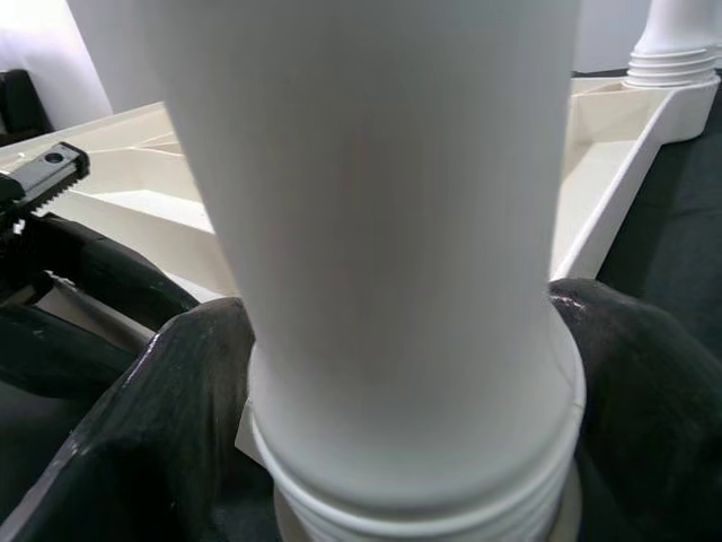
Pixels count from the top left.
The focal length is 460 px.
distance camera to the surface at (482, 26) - 0.049 m
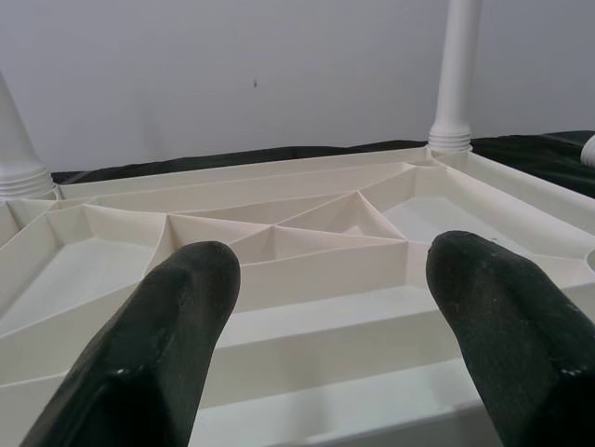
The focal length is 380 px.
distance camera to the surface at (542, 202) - 0.320 m
